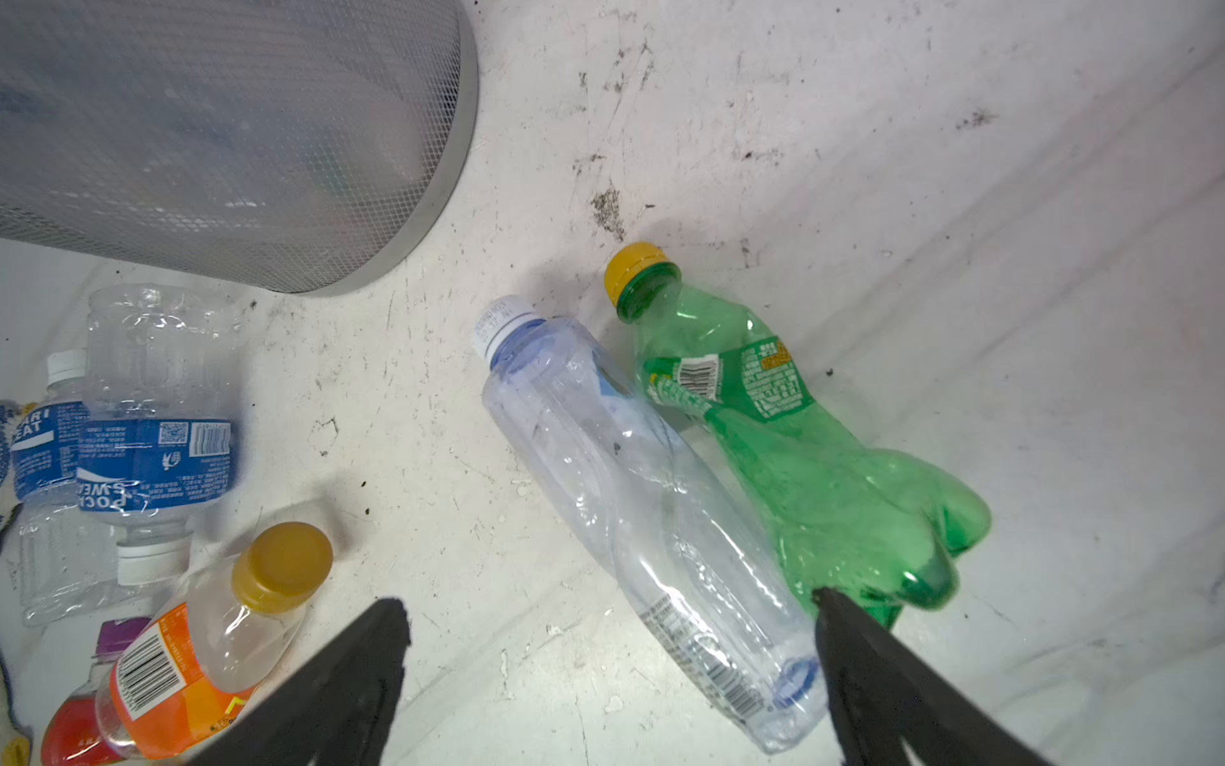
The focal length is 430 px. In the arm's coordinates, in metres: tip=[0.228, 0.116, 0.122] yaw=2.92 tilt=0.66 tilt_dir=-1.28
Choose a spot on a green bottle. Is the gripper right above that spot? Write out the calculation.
Green bottle: pixel (869, 519)
Where the gripper would land: (663, 539)
Offset right in the picture ≈ 0.060 m
Offset up in the picture ≈ 0.016 m
Picture right, in the arm's axes = (cos(yaw), sin(yaw)) = (cos(2.92), sin(2.92)) = (-0.976, 0.220)
Picture up, in the arm's axes = (-sin(yaw), cos(yaw)) = (-0.220, -0.976)
Move = offset right · picture right + offset up · picture up = 0.060 · (-0.976, 0.220) + 0.016 · (-0.220, -0.976) = (-0.062, -0.002) m
Goal = tip + move = (0.228, 0.116) + (-0.062, -0.002) = (0.166, 0.114) m
Distance to move = √((-0.062)² + (-0.002)²) = 0.062 m
Lined up (within 0.02 m)? 0.062 ≥ 0.02, so no
